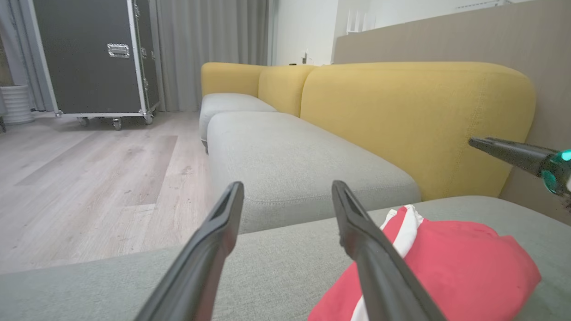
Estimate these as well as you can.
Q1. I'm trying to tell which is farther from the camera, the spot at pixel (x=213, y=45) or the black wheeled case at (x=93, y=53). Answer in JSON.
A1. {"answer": "spot at pixel (x=213, y=45)"}

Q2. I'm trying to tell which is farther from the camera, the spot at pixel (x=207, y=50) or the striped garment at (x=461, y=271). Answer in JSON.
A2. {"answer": "spot at pixel (x=207, y=50)"}

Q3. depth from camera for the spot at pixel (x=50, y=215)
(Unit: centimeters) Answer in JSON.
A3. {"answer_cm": 86.9}

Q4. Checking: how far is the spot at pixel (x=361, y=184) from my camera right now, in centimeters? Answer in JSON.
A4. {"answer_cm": 58.5}

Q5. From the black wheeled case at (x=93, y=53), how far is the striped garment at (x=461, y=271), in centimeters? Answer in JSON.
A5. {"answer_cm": 252.9}

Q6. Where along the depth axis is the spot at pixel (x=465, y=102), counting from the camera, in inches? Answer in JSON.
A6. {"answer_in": 23.3}

